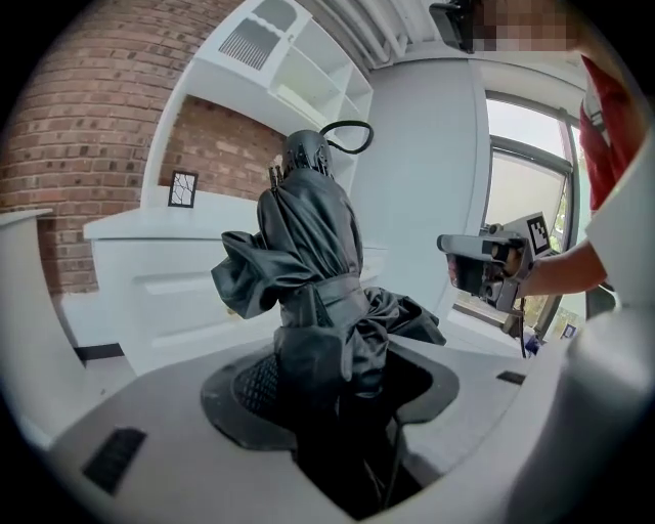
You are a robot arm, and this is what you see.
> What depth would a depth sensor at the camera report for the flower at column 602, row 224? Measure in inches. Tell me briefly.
I don't see any flower in this image.
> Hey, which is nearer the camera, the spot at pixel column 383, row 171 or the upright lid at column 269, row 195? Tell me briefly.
I don't see any upright lid in this image.
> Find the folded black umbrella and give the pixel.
column 307, row 255
